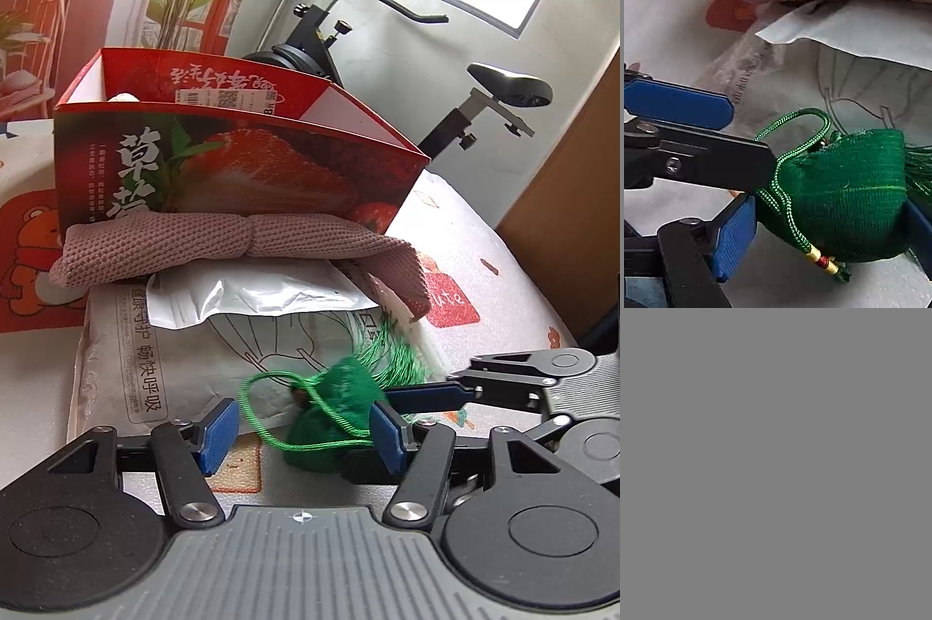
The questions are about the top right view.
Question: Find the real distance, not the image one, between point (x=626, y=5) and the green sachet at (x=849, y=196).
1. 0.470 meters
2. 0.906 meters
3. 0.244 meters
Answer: 1

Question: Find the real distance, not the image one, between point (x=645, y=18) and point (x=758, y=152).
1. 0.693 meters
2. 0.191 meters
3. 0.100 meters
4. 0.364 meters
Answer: 4

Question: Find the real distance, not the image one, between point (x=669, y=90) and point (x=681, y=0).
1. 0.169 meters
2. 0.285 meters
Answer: 2

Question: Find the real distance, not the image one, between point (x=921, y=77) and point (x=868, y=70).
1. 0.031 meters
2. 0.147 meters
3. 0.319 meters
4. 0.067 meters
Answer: 1

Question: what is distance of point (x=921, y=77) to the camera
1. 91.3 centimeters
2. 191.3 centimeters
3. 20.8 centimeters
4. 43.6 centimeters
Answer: 3

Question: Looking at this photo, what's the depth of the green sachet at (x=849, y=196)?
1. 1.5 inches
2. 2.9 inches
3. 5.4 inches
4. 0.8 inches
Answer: 3

